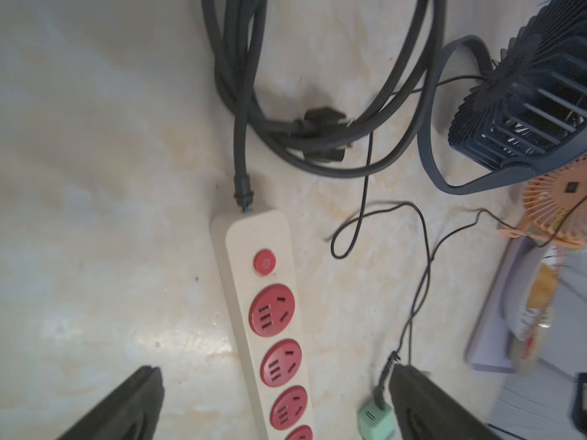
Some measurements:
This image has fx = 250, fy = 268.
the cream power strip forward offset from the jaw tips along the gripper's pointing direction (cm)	7.1
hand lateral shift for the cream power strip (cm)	left 1.0
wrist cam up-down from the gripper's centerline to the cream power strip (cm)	up 1.8
